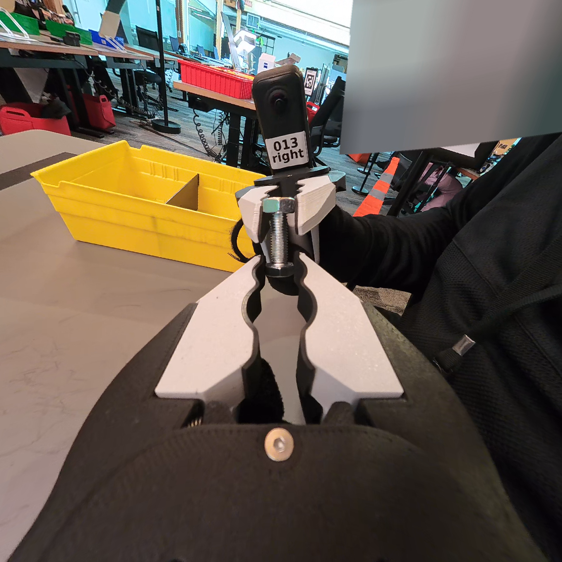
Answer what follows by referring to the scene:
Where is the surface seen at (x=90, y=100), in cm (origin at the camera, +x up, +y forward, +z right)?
(196.4, 256.2, -206.5)

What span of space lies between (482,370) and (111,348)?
1.165 ft

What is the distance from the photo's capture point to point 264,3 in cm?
491.0

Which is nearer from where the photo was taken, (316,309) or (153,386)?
(153,386)

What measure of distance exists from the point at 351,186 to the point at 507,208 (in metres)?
3.463

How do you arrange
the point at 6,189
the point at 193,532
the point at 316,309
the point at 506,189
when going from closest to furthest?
1. the point at 193,532
2. the point at 316,309
3. the point at 506,189
4. the point at 6,189

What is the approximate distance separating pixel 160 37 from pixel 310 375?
13.695 ft

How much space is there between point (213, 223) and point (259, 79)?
173 millimetres

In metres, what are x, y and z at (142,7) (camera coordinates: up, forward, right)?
(4.999, 4.309, -2.522)

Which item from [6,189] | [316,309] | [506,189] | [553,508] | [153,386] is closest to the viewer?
[153,386]

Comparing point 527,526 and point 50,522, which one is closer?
point 50,522

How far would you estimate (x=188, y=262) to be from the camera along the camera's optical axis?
38.5cm

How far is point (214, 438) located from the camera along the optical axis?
0.050 metres

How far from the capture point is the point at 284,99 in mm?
205

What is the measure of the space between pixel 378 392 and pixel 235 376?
39 mm

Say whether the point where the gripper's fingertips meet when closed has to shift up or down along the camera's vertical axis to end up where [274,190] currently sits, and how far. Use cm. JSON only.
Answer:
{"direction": "up", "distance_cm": 5.7}

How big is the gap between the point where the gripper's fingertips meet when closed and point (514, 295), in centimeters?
18.1

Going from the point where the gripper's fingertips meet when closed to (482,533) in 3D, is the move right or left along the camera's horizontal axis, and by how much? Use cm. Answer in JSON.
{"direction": "right", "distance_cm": 3.3}

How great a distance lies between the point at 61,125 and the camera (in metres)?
2.070

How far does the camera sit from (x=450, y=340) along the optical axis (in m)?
0.220

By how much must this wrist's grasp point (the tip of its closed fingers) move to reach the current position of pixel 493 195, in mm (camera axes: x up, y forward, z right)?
(93, 146, 268)

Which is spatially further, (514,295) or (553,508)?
(514,295)

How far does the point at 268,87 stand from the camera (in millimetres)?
199

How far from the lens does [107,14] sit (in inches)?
95.37

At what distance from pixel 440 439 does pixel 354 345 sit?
30 mm

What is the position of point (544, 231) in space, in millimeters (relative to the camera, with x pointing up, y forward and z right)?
(40, 190, 212)

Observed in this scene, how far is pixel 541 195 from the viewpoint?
204 mm
